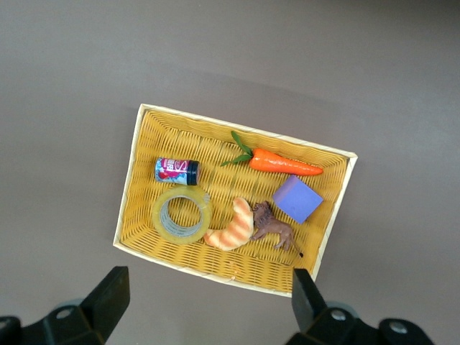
Which of the gripper's sides, right or left, faces the tape from the wrist camera's view? Left.
Which side of the tape is its near side to the gripper, right or left, as the camera sees it? Right.
